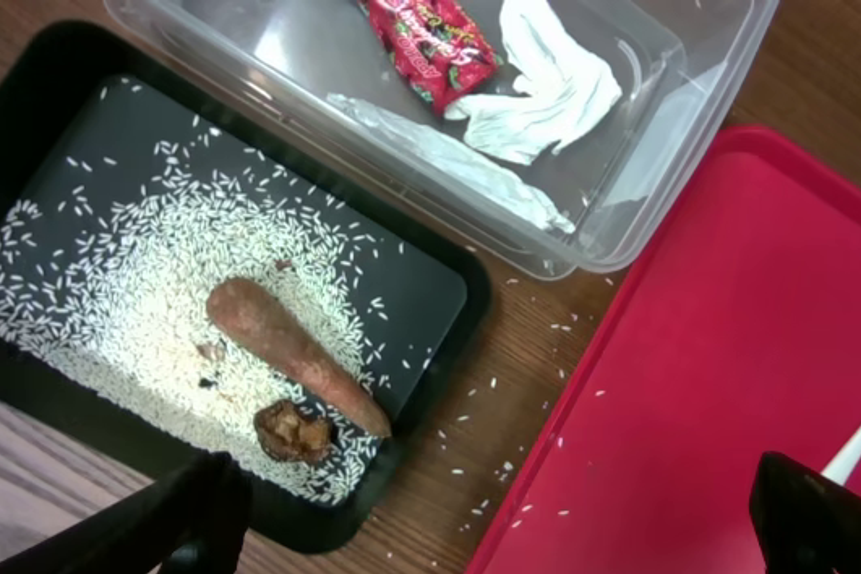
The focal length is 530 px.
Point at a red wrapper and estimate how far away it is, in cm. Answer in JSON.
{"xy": [432, 38], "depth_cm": 31.0}
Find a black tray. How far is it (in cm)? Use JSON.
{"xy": [427, 300], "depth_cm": 32.6}
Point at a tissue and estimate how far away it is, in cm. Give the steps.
Position in the image: (539, 81)
Edge pixels: (465, 143), (573, 40)
Apparent span = √((573 − 465)² + (143 − 40)²) = 149 px
True span ≈ 9.1 cm
Depth = focal length × true span / apparent span = 530 × 9.1 / 149 = 32.4 cm
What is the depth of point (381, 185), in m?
0.320
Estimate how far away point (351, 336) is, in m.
0.317
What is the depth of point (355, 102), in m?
0.313
